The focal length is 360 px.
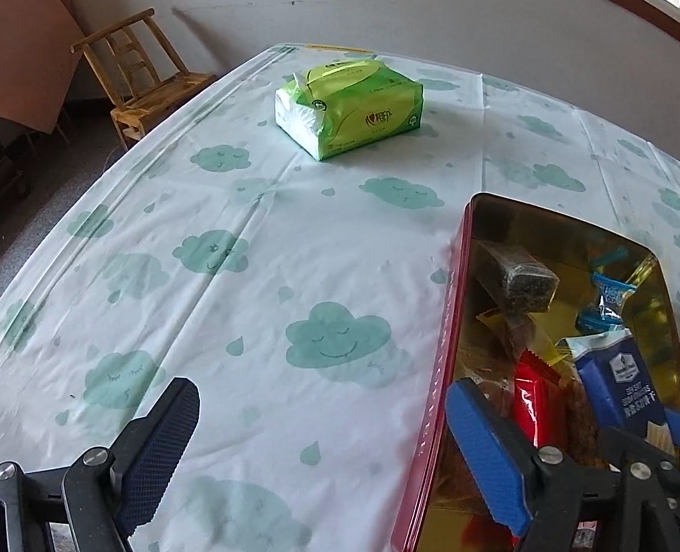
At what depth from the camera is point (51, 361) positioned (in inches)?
8.02

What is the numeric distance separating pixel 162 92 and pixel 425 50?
1008mm

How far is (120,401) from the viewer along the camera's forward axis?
7.52 inches

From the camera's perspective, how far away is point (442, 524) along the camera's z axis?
0.496 feet

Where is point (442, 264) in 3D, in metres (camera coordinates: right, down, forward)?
(0.076, -0.008, 0.256)

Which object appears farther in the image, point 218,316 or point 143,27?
point 143,27

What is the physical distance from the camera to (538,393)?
15.9cm

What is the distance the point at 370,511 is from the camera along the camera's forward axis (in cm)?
16.1

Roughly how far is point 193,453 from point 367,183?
25.3cm

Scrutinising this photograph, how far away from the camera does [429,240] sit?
270 mm

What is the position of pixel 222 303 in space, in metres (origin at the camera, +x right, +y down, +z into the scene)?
(-0.081, 0.019, 0.237)

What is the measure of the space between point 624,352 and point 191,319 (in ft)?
0.907

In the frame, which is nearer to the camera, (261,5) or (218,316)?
(218,316)

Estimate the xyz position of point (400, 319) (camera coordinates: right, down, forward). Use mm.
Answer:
(39, 28, 230)

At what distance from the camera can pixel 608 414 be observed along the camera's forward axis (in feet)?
0.430

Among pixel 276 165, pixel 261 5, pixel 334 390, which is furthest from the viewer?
pixel 261 5

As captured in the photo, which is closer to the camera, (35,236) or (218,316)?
(218,316)

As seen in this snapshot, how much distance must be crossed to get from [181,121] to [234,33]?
1.127 metres

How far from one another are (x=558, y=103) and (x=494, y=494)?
23.73 inches

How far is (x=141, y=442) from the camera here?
0.234ft

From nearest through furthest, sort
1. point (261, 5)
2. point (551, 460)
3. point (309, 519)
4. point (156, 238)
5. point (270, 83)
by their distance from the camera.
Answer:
point (551, 460), point (309, 519), point (156, 238), point (270, 83), point (261, 5)

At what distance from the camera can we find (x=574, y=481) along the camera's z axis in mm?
59

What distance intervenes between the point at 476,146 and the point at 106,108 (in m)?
2.221
